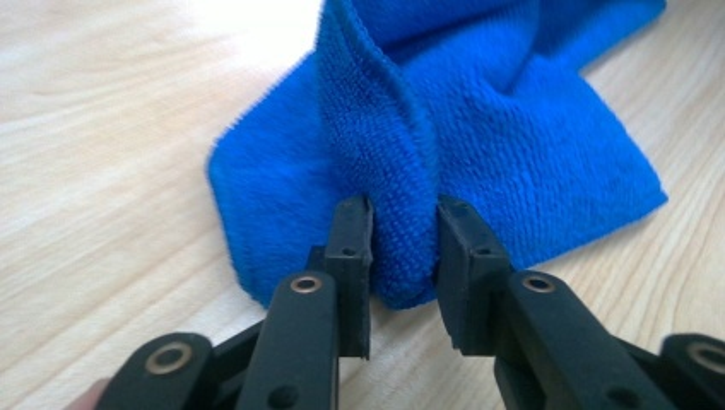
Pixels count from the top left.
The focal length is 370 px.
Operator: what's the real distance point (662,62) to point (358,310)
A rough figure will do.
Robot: About 0.20 m, straight-line.
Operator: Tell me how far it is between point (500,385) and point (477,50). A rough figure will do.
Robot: Best guess: 0.11 m.
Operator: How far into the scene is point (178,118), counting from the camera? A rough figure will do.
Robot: It's 0.15 m away.
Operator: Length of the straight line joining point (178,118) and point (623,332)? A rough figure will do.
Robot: About 0.17 m, straight-line.
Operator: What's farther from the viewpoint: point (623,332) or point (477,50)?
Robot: I think point (477,50).
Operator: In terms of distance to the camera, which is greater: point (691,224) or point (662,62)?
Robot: That's point (662,62).
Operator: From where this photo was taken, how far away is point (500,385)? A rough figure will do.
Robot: 0.07 m, roughly.
